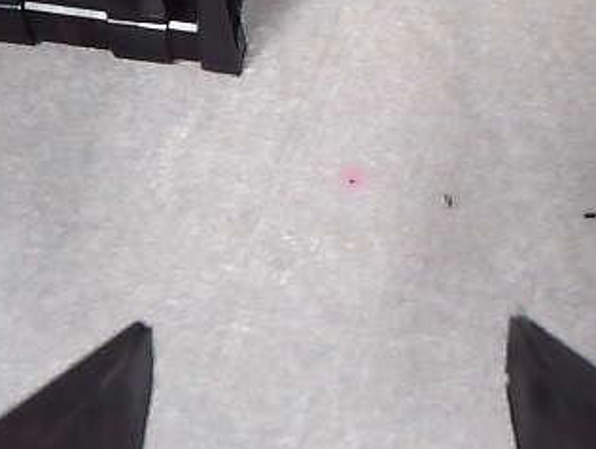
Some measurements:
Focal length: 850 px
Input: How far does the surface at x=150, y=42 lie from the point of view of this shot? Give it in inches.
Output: about 12.8 inches
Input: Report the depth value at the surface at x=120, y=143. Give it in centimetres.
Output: about 33.3 centimetres
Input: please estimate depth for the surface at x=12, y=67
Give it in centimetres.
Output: about 34.1 centimetres
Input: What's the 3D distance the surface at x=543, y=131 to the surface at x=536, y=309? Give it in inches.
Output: about 2.8 inches
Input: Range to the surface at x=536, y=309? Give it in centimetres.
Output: about 31.4 centimetres
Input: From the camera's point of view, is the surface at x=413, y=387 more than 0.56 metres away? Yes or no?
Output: no
